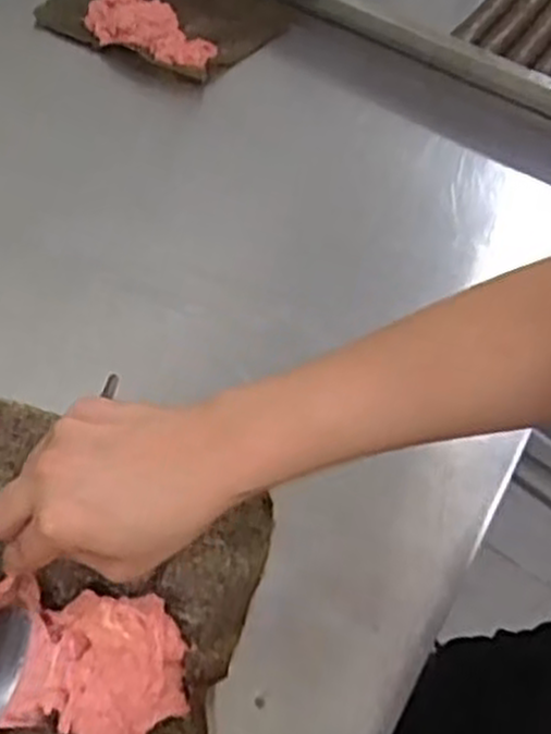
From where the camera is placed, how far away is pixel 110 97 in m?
0.70

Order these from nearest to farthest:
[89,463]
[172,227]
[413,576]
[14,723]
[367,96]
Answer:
[89,463] < [14,723] < [413,576] < [172,227] < [367,96]

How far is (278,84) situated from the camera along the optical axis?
751mm

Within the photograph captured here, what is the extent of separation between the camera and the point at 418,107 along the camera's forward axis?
2.539 ft

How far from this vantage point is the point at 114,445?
1.216 feet

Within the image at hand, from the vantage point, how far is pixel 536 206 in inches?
27.77

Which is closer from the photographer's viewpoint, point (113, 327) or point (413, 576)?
point (413, 576)

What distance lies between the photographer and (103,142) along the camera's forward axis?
2.195ft

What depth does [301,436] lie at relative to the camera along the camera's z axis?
0.37 meters

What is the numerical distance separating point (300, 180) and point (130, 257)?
0.572ft

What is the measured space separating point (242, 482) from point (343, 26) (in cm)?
60.5

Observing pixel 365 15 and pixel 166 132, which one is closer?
pixel 166 132

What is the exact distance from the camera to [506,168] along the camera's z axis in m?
0.73

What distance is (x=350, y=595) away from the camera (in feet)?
1.63

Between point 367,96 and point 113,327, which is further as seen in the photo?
point 367,96

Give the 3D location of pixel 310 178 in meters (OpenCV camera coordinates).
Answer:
(0.030, -0.160, 0.689)

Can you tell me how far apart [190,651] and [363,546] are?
0.12 metres

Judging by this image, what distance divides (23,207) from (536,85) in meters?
0.47

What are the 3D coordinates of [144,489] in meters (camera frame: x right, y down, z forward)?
(-0.057, 0.051, 0.366)

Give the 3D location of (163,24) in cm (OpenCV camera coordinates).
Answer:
(-10.3, -32.1, 73.0)

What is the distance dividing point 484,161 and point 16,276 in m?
0.42

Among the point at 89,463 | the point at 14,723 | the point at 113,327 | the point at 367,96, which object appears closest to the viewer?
the point at 89,463

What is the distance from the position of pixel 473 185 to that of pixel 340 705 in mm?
427
